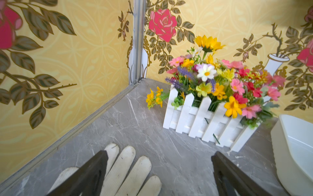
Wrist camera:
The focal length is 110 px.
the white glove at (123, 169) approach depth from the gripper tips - 6 centimeters
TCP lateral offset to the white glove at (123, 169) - left: 6 centimeters
